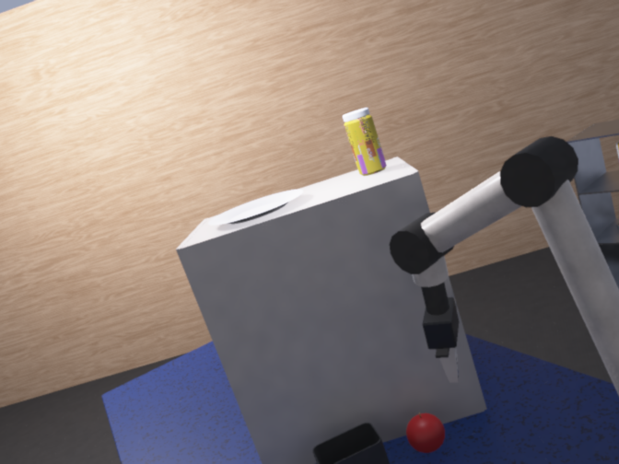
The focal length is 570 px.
- Give me the range from the camera to the jar at column 364, row 142. (Unit: m) Leave out the unit.
= 1.2
- How far away does pixel column 263, row 451 sit from the point where this was shot, in m? Leave out the unit.
= 1.2
- Which is farther away in this picture, pixel column 480, row 357 or pixel column 294, row 415?
= pixel column 480, row 357
- depth of the plate at column 256, row 208
(Unit: m) Leave out the unit.
= 1.3
- What's the range from the camera to pixel column 376, row 210, in m? Leave out the unit.
= 1.1
- How far off is pixel column 253, row 321 from whoever took this picture, in m? Leave out the unit.
= 1.2
- Where along the depth axis is pixel column 417, row 414, counting from the camera, in m? Leave out the unit.
= 1.2
- What's the depth of pixel column 241, row 311 in this frame, in m? Leave out the unit.
= 1.2
